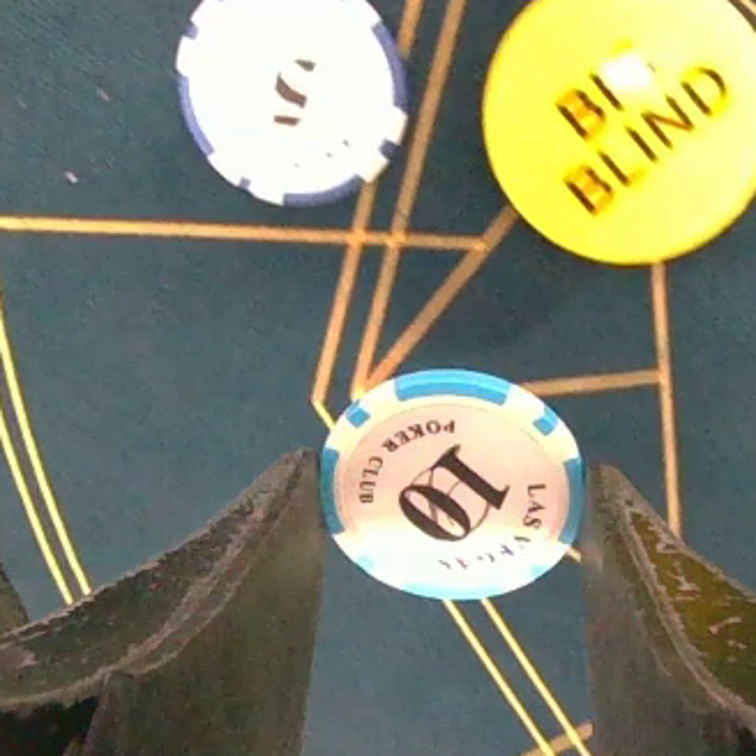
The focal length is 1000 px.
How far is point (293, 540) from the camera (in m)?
0.111
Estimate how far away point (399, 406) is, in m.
0.136
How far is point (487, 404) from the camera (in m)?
0.134
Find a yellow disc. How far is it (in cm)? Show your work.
Position in the image: (628, 95)
Opposite edges: (525, 9), (734, 217)
Size in the image = √((734 − 525)² + (217 − 9)²) = 295 px
True size ≈ 5.1 cm
Distance from the camera = focal length × true size ÷ size in the image = 1000 × 5.1 ÷ 295 = 17.3 cm
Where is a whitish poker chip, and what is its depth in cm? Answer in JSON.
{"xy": [450, 466], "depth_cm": 13.6}
